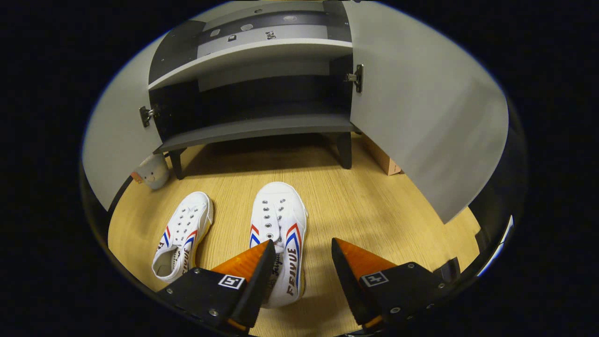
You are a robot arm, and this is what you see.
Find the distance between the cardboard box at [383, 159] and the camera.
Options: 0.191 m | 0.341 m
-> 0.341 m
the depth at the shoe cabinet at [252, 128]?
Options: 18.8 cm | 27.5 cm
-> 27.5 cm
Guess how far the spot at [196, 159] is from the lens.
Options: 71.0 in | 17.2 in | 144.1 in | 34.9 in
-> 17.2 in
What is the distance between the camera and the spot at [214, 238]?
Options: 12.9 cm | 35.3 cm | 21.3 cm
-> 21.3 cm
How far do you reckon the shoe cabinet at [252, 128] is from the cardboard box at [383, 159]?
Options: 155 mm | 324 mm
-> 324 mm
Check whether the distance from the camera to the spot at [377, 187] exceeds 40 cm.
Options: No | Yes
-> No
